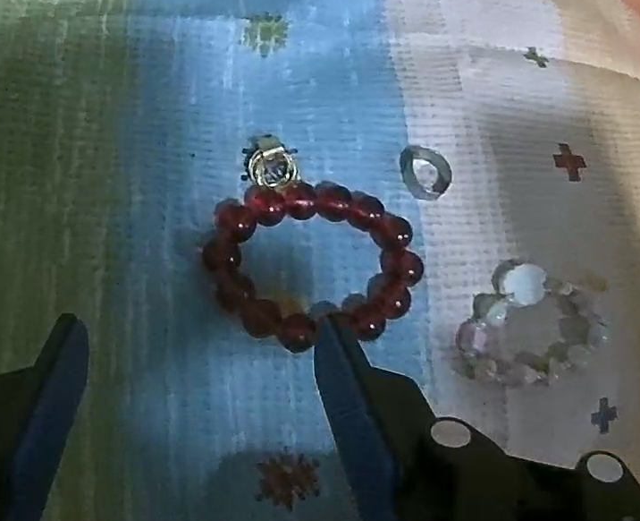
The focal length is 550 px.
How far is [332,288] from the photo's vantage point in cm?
19.9

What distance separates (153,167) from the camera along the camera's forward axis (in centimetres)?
19.1

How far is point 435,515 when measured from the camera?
7.4 centimetres

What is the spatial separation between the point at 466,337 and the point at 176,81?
0.151m

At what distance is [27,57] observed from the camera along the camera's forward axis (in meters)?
0.186

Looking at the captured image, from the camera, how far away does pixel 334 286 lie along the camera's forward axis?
199 mm

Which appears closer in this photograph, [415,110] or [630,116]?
[415,110]

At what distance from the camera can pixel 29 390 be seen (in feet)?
0.276

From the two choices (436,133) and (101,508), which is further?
(436,133)

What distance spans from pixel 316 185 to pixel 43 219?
0.101 m

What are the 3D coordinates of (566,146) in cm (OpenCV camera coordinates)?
(12.2, -5.0, 24.4)

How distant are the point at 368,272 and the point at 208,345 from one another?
6.4cm

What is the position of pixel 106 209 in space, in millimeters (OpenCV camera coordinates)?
(-74, -17, 181)

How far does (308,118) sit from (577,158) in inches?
5.34

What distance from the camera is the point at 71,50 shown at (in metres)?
0.192

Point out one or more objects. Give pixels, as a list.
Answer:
- small gold ring (270, 166)
- pale pastel bead bracelet (534, 333)
- dark red bead bracelet (306, 270)
- clear ring (425, 171)

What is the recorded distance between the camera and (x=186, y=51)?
20.7 cm

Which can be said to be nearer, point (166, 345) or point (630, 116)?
point (166, 345)
